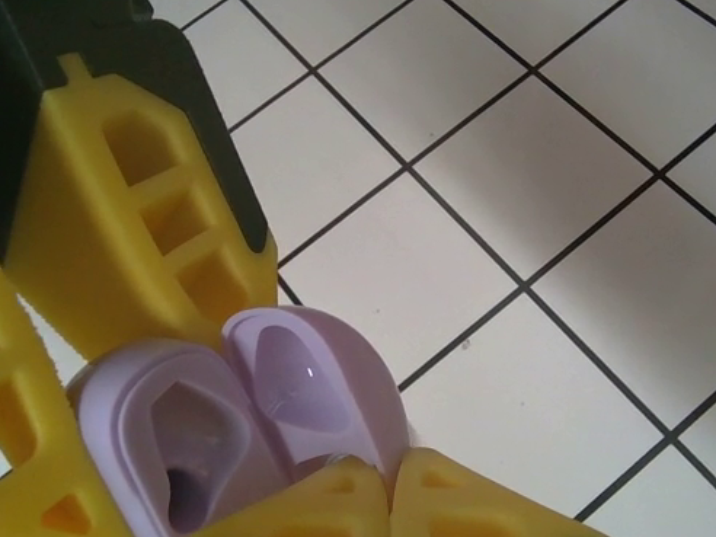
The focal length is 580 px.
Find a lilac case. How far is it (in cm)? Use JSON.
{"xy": [195, 432], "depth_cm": 8.4}
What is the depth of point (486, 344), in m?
0.298
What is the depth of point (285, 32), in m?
0.394
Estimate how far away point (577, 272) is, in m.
0.304
